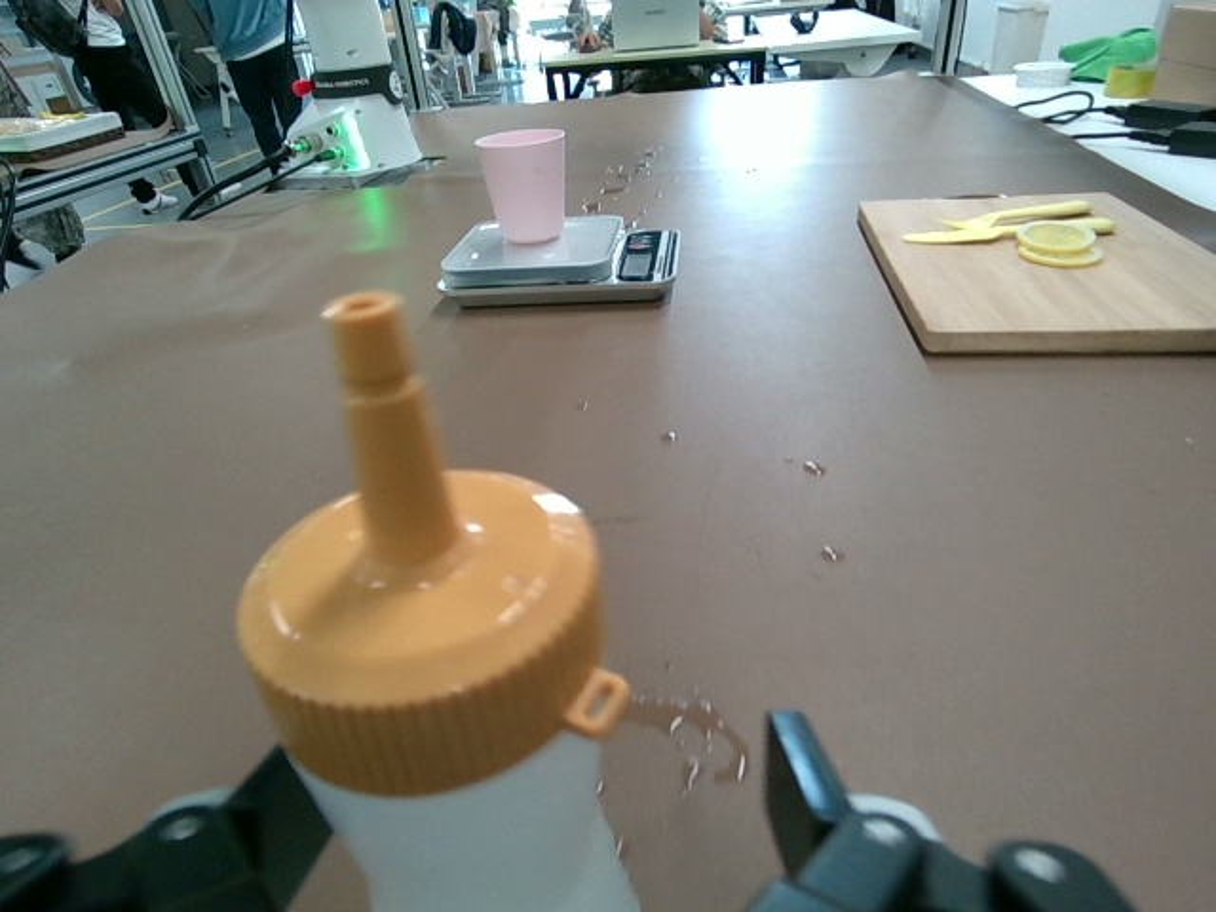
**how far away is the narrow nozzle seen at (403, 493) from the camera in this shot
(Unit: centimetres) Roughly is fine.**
10 centimetres from the camera.

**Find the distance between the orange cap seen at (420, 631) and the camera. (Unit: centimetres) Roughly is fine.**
Looks like 9 centimetres.

